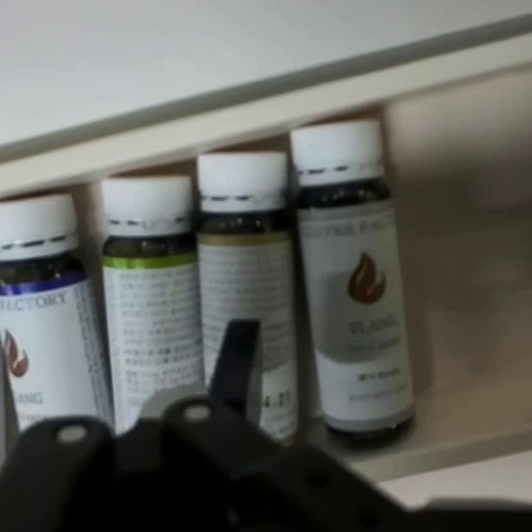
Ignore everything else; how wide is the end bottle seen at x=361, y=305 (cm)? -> 2.4 centimeters.
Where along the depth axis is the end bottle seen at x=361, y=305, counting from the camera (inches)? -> 6.8 inches.
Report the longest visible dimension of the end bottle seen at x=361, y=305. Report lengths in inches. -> 3.1 inches.
